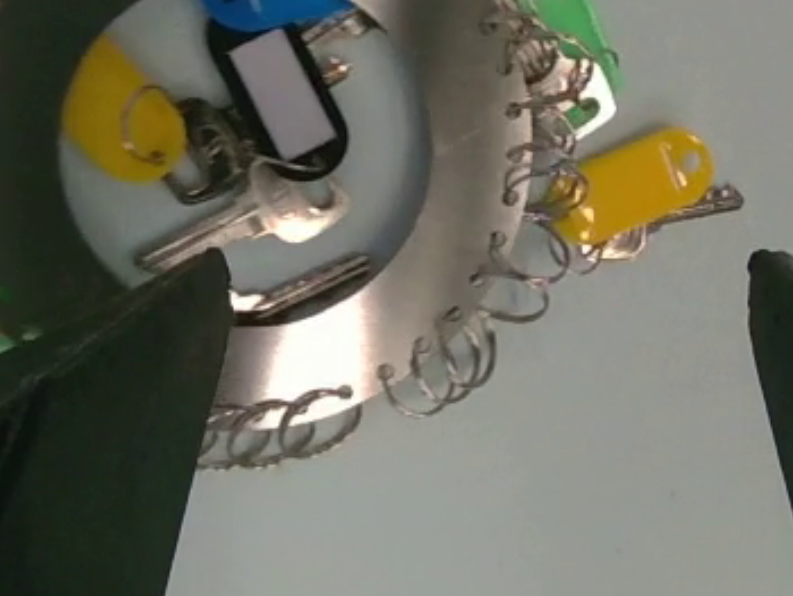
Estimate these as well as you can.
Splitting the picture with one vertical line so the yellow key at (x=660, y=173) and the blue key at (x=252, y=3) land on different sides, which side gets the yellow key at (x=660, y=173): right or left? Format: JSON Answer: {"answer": "right"}
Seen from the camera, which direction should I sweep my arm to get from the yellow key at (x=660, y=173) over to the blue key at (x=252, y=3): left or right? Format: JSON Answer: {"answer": "left"}
